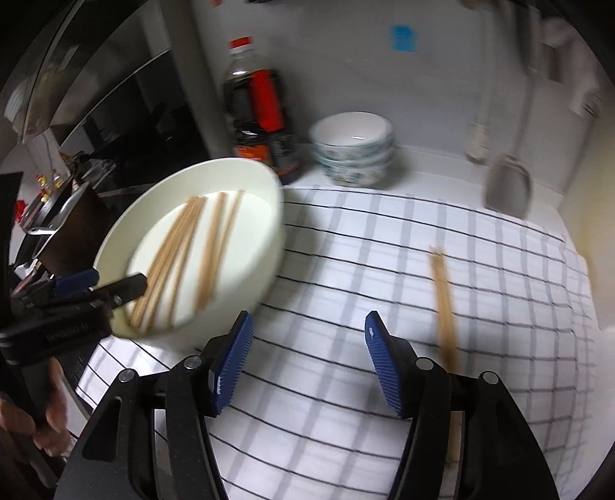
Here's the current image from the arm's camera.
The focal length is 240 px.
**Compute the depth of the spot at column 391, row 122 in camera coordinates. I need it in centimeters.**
The spot at column 391, row 122 appears at a camera distance of 32.8 cm.

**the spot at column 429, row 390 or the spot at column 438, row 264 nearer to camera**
When the spot at column 429, row 390 and the spot at column 438, row 264 are compared by distance to the camera, the closer is the spot at column 429, row 390.

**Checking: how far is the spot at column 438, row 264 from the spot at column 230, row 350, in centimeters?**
Going straight from the spot at column 438, row 264 to the spot at column 230, row 350 covers 25.3 cm.

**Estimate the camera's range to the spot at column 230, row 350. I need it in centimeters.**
The distance between the lens and the spot at column 230, row 350 is 8.4 cm.

